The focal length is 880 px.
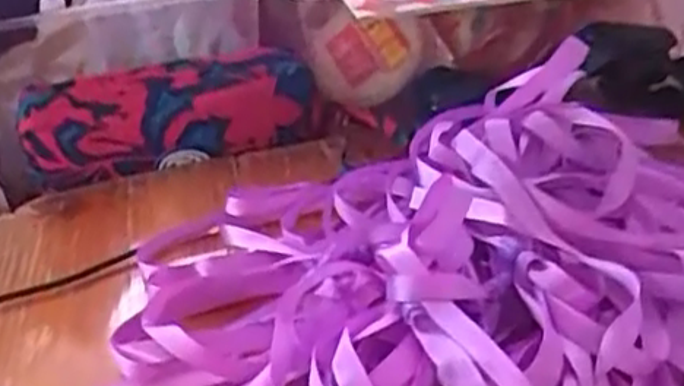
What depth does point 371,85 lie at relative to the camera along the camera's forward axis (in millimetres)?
619

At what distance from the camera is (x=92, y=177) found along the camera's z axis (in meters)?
0.558

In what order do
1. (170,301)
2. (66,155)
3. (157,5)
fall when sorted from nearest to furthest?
(170,301)
(66,155)
(157,5)

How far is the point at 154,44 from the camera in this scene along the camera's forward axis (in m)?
0.604

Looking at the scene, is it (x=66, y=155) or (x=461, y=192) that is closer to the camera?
(x=461, y=192)

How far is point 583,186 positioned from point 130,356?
21.0 cm

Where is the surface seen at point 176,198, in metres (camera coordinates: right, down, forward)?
(-0.102, 0.003, 0.542)

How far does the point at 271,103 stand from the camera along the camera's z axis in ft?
1.826

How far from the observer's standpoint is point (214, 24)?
628 millimetres

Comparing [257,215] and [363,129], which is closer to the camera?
[257,215]

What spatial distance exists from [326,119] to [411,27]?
8.7cm

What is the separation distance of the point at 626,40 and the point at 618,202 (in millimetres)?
237

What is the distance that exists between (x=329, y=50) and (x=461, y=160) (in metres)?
0.266

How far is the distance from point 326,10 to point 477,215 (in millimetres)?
254

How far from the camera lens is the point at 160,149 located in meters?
0.551

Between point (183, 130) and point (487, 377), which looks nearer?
point (487, 377)

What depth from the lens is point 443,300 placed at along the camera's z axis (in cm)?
31.3

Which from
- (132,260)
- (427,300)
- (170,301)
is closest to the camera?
(427,300)

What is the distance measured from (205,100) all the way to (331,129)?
0.092m

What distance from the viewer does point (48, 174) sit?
1.783 ft

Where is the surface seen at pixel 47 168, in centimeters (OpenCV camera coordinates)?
(-18.0, -1.5, 53.8)

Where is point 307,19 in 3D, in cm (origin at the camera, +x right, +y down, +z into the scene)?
(-2.4, -11.9, 60.5)

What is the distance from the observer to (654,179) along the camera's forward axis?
39.3 centimetres
